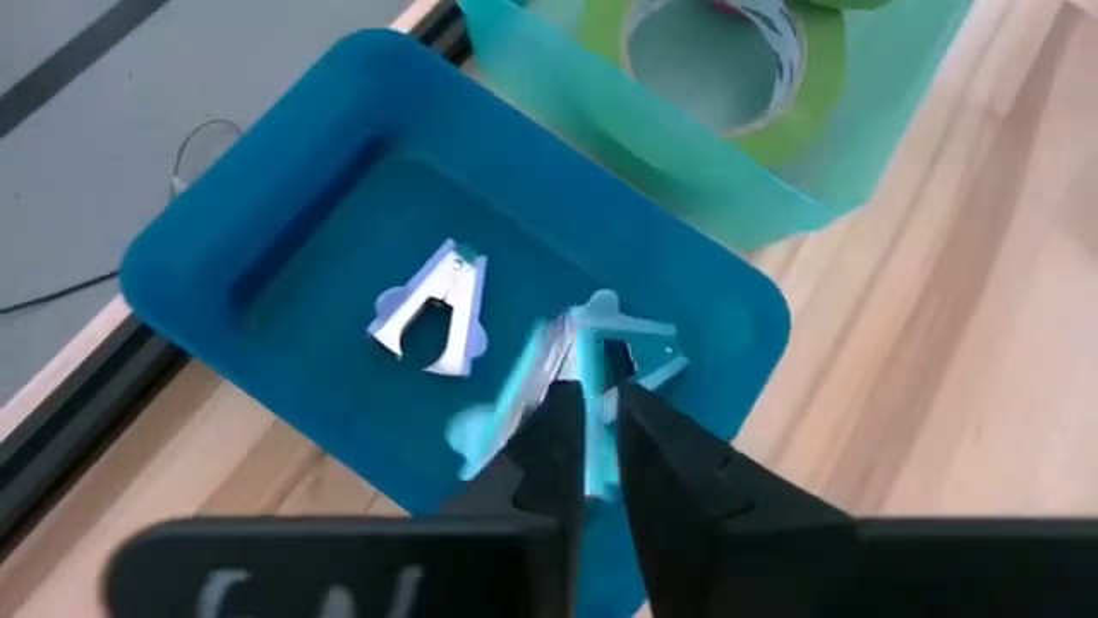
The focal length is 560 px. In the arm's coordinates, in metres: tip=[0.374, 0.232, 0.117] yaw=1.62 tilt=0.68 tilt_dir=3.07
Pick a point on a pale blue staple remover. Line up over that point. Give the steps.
Pale blue staple remover: at (584, 352)
Going straight down, the gripper lands at: (553, 458)
Offset right in the image ≈ 0.003 m
Offset up in the image ≈ 0.025 m
Image right, in the arm's axes = (cos(yaw), sin(yaw)) = (cos(1.62), sin(1.62)) = (-0.049, 0.999)
Image up, in the arm's axes = (-sin(yaw), cos(yaw)) = (-0.999, -0.049)
Move = offset right × image right + offset up × image up = 0.003 × (-0.049, 0.999) + 0.025 × (-0.999, -0.049) = (-0.025, 0.002) m
New position = tip + move = (0.374, 0.232) + (-0.025, 0.002) = (0.349, 0.234) m
Distance to move = √((-0.025)² + 0.002²) = 0.025 m
Lined up to begin with (within 0.02 m)? 0.025 ≥ 0.02, so no
